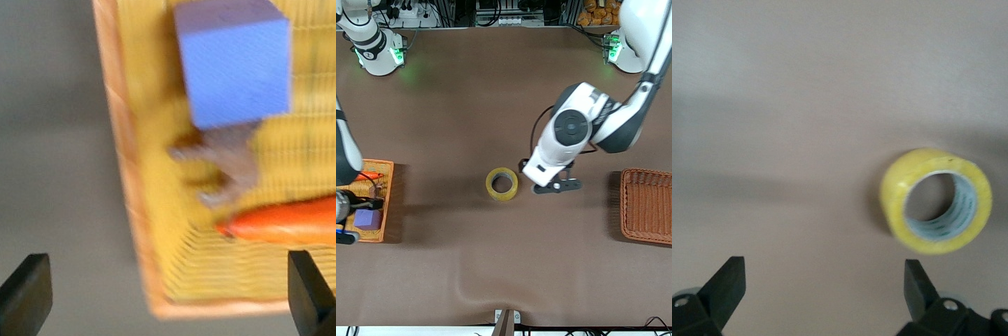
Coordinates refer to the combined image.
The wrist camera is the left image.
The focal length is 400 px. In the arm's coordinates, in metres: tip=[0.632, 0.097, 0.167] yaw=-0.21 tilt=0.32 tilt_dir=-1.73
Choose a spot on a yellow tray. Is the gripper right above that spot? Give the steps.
Yellow tray: pixel (123, 120)
Going straight down, the gripper lands at: (177, 106)
Offset right in the image ≈ -0.030 m
Offset up in the image ≈ 0.018 m (measured in the arm's xy plane; from this camera angle, the point appears below the landing spot)
Image right, in the arm's axes = (cos(yaw), sin(yaw)) = (cos(-0.21), sin(-0.21)) = (0.978, -0.208)
Image up, in the arm's axes = (-sin(yaw), cos(yaw)) = (0.208, 0.978)
Move = offset right × image right + offset up × image up = -0.030 × (0.978, -0.208) + 0.018 × (0.208, 0.978) = (-0.026, 0.024) m
New position = tip + move = (0.632, 0.097) + (-0.026, 0.024) = (0.606, 0.121) m
Distance to move = √((-0.026)² + 0.024²) = 0.035 m
Lined up (within 0.02 m)? 0.035 ≥ 0.02, so no
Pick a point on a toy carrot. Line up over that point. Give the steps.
Toy carrot: pixel (310, 218)
Going straight down, the gripper lands at: (177, 106)
Offset right in the image ≈ 0.109 m
Offset up in the image ≈ -0.105 m
Image right, in the arm's axes = (cos(yaw), sin(yaw)) = (cos(-0.21), sin(-0.21)) = (0.978, -0.208)
Image up, in the arm's axes = (-sin(yaw), cos(yaw)) = (0.208, 0.978)
Move = offset right × image right + offset up × image up = 0.109 × (0.978, -0.208) + (-0.105) × (0.208, 0.978) = (0.085, -0.125) m
New position = tip + move = (0.632, 0.097) + (0.085, -0.125) = (0.717, -0.028) m
Distance to move = √(0.085² + (-0.125)²) = 0.151 m
Lined up already (within 0.02 m)? 0.151 ≥ 0.02, so no
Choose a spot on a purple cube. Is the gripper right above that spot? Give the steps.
Purple cube: pixel (234, 57)
Going straight down, the gripper lands at: (177, 106)
Offset right in the image ≈ 0.035 m
Offset up in the image ≈ 0.056 m
Image right, in the arm's axes = (cos(yaw), sin(yaw)) = (cos(-0.21), sin(-0.21)) = (0.978, -0.208)
Image up, in the arm's axes = (-sin(yaw), cos(yaw)) = (0.208, 0.978)
Move = offset right × image right + offset up × image up = 0.035 × (0.978, -0.208) + 0.056 × (0.208, 0.978) = (0.046, 0.047) m
New position = tip + move = (0.632, 0.097) + (0.046, 0.047) = (0.678, 0.144) m
Distance to move = √(0.046² + 0.047²) = 0.066 m
Lined up (within 0.02 m)? 0.066 ≥ 0.02, so no
